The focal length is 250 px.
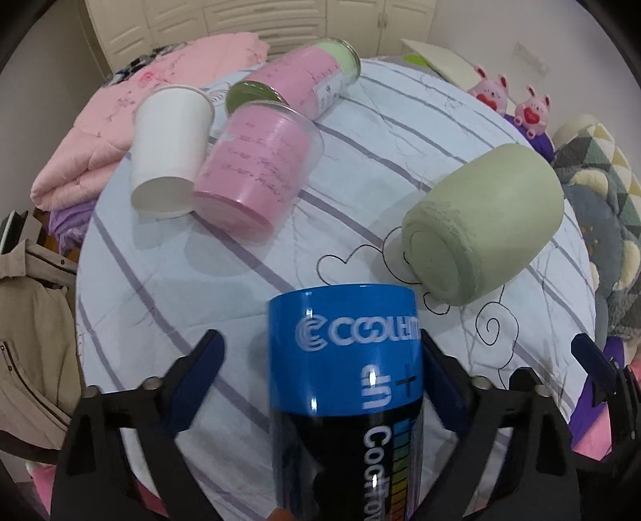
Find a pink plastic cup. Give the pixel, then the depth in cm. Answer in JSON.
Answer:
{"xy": [257, 168], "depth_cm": 11.7}

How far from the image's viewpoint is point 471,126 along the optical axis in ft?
0.69

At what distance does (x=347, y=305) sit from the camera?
75 mm

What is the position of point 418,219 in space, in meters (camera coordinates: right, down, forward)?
(0.050, -0.021, 0.111)

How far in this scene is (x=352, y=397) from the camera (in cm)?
6.5

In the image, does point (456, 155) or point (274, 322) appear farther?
point (456, 155)

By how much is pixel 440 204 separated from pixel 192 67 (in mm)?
983

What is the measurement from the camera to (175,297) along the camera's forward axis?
0.14m

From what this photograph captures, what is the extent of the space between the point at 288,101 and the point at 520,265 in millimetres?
174

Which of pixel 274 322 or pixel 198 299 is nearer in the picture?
pixel 274 322

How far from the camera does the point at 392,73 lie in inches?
9.77

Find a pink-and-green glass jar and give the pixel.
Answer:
(305, 80)

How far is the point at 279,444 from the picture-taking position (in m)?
0.07

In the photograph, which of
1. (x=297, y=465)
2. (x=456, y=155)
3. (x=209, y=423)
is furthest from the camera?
(x=456, y=155)

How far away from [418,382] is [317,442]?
4.0 cm

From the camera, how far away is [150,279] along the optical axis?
14.2cm

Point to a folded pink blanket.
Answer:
(104, 132)

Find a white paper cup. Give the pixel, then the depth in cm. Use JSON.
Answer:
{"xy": [170, 148], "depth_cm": 12.4}

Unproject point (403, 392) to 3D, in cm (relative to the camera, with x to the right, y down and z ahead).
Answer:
(2.9, 4.2, 6.8)

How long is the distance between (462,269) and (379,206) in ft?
0.27

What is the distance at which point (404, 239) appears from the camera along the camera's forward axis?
0.430 feet

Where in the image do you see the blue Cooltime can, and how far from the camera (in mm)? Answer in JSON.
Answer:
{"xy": [345, 405], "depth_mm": 64}

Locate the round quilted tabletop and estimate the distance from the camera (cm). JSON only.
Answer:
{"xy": [361, 132], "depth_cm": 19.3}
